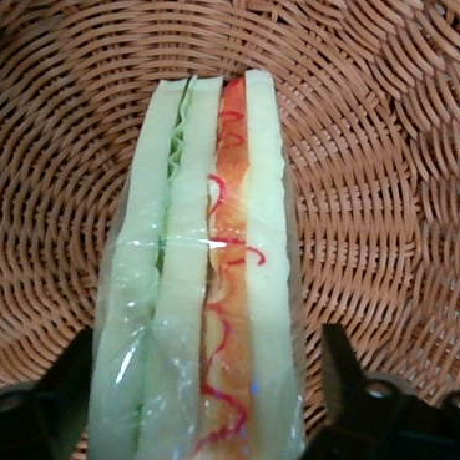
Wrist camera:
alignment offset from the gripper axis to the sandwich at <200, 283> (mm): 9 to the left; 30 up
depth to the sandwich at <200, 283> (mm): 128
